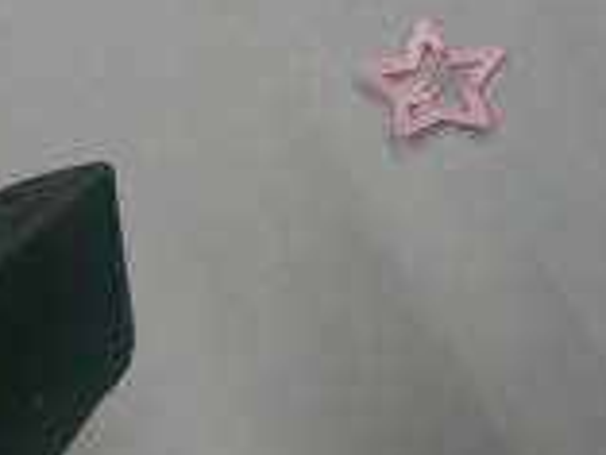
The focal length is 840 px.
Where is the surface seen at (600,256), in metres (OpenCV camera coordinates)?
(0.057, 0.006, 0.155)

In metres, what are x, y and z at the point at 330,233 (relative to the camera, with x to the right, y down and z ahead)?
(0.006, 0.001, 0.169)

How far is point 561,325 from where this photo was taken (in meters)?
0.152

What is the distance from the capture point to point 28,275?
79 millimetres

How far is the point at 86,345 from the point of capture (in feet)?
0.297

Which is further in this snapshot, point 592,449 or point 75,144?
point 75,144

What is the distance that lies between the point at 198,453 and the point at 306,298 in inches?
1.30

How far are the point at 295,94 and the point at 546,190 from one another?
0.189 ft

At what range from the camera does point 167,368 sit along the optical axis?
167mm

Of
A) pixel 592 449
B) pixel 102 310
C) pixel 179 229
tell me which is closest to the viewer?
pixel 102 310

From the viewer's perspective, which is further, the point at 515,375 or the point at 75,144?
the point at 75,144

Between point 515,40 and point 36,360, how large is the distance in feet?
0.420

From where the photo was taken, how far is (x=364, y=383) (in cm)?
15.7

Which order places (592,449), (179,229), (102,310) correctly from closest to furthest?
(102,310), (592,449), (179,229)

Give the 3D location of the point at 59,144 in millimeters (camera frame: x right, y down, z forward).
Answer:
(-50, -18, 189)

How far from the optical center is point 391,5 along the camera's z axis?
185 mm

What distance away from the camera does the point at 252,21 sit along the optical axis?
191 millimetres

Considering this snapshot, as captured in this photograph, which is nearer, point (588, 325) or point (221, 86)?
point (588, 325)

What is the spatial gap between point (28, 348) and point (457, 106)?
4.48 inches

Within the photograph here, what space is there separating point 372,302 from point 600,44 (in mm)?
74

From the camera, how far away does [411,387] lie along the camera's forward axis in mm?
155

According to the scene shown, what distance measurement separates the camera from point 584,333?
0.495 ft

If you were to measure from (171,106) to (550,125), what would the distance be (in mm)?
81
